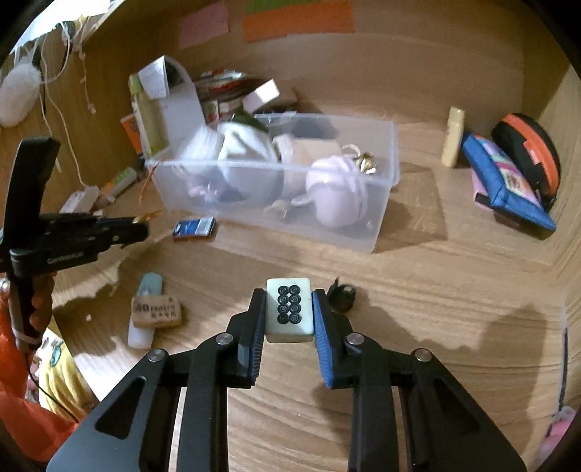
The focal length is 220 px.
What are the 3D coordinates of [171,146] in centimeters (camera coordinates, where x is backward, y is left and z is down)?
(-23.5, 14.4, -11.9)

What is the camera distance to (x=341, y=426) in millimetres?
93

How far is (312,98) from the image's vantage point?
13.70 inches

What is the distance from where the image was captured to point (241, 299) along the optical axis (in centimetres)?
16.5

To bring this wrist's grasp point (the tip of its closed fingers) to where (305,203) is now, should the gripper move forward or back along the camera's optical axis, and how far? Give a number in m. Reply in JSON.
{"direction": "forward", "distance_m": 0.044}

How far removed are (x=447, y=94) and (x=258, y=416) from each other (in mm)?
464

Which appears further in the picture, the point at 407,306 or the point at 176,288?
the point at 176,288

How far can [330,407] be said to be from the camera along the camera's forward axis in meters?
0.103

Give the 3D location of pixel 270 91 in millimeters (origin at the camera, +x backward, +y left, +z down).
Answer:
(-301, 26, -241)

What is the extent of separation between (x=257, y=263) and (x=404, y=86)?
358 mm

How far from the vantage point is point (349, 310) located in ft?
0.486

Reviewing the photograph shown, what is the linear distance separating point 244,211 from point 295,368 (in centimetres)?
14.7

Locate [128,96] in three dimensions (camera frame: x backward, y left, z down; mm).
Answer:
(-332, 358, -330)

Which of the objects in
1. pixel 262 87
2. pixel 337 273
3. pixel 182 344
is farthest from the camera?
pixel 262 87

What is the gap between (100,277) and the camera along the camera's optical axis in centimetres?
19.6

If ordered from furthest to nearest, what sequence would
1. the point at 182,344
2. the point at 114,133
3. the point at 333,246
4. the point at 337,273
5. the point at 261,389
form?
the point at 114,133 > the point at 333,246 > the point at 337,273 > the point at 182,344 > the point at 261,389

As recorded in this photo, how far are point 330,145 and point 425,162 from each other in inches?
7.94

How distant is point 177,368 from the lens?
6.4cm

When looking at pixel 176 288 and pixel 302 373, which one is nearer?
pixel 302 373

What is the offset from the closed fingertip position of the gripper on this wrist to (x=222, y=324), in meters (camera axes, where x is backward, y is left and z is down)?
(-0.021, 0.048, 0.023)

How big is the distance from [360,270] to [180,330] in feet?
0.488

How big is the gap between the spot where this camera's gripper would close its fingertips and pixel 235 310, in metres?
0.051

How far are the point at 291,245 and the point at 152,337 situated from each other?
0.142 meters

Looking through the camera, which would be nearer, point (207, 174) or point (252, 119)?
point (207, 174)

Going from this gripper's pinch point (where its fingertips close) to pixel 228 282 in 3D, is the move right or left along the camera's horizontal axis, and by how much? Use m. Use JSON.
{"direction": "left", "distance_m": 0.049}

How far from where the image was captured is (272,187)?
174 millimetres

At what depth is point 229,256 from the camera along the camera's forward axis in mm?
199
